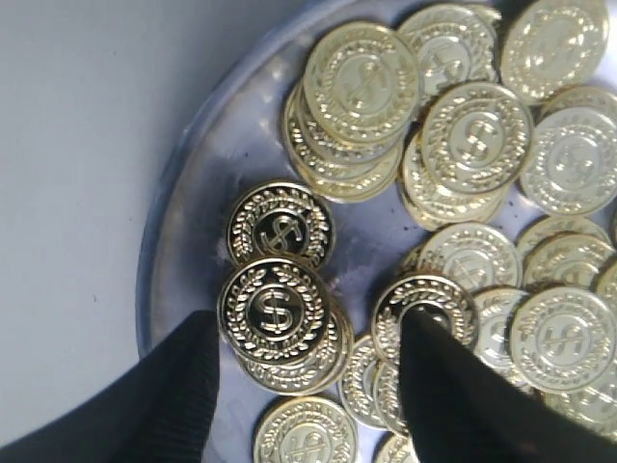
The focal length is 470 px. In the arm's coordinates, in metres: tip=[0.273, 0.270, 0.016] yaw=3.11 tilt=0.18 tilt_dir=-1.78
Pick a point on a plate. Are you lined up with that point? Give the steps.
Plate: pixel (229, 149)
Spot straight below the gripper: (309, 314)
Error right in the image: about -0.024 m
Error up in the image: about 0.047 m
Image right, in the arm's axes = (cos(yaw), sin(yaw)) = (cos(3.11), sin(3.11)) = (-1.000, 0.032)
Image up, in the arm's axes = (-sin(yaw), cos(yaw)) = (-0.032, -1.000)
Move = error right * image right + error up * image up = -0.024 * (-1.000, 0.032) + 0.047 * (-0.032, -1.000) = (0.022, -0.048) m
Target = tip + move = (0.273, 0.270) + (0.022, -0.048) = (0.295, 0.222) m
Distance to move = sqrt(0.022^2 + (-0.048)^2) = 0.053 m
Lined up (within 0.02 m)? 0.053 >= 0.02, so no
